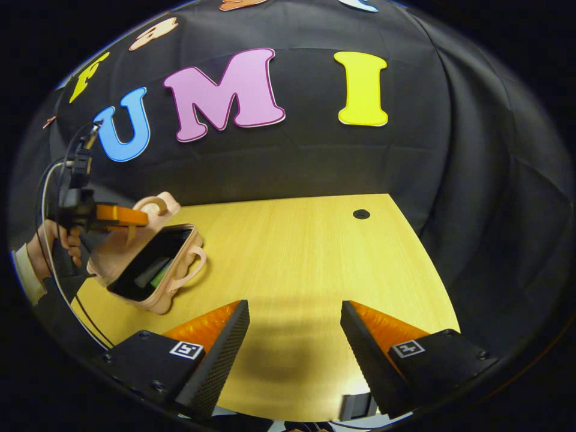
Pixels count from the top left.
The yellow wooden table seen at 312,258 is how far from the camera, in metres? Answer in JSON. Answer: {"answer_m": 0.460}
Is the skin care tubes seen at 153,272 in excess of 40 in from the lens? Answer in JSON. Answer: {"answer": false}
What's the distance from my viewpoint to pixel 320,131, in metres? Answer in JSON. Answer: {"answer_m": 0.532}
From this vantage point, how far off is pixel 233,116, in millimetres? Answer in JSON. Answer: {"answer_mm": 493}
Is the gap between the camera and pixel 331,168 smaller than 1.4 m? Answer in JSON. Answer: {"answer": true}
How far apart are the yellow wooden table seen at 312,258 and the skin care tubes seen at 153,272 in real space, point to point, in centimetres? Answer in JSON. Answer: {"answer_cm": 46.3}
